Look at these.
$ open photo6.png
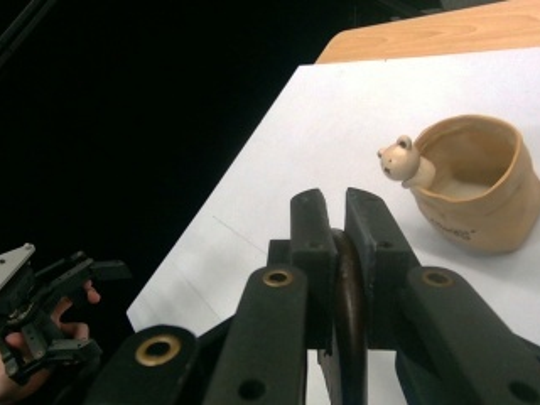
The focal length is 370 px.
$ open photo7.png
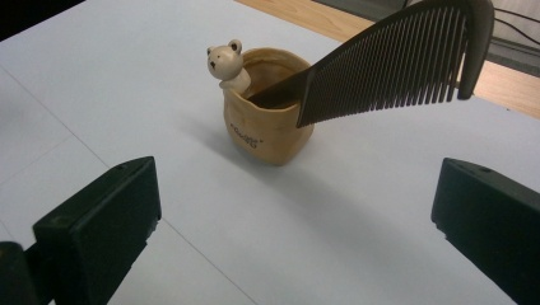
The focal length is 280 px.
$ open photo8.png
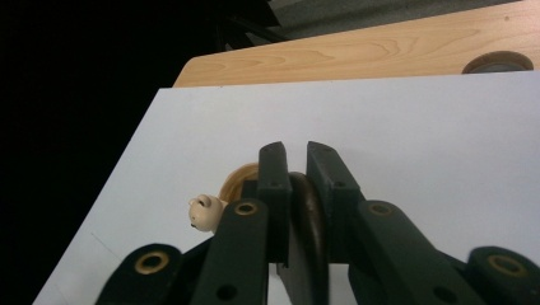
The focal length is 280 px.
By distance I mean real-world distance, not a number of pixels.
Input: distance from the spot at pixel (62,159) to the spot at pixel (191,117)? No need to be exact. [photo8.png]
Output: 0.71m
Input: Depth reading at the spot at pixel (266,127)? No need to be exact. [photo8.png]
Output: 0.35m
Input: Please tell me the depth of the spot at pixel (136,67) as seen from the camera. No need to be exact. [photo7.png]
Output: 0.35m
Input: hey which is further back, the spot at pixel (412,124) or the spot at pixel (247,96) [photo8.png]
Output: the spot at pixel (247,96)
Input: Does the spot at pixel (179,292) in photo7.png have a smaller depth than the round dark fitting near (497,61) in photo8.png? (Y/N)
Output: Y
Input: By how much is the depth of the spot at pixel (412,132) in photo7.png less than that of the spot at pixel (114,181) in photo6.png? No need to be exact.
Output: 0.81m
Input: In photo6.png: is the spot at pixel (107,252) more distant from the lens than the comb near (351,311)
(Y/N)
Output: Y
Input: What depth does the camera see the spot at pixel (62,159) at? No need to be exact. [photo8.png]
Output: 0.90m
